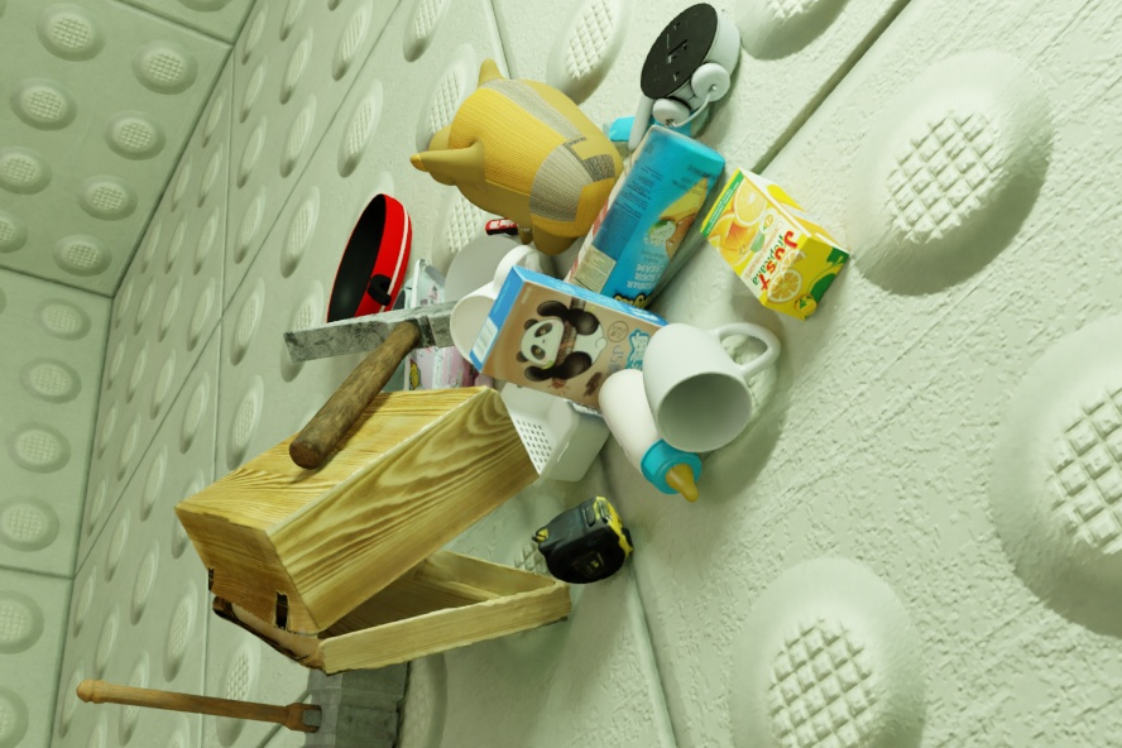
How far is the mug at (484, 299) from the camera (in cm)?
109.9
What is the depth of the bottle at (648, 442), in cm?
89.9
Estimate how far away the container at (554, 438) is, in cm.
104.1
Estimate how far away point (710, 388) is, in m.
0.831
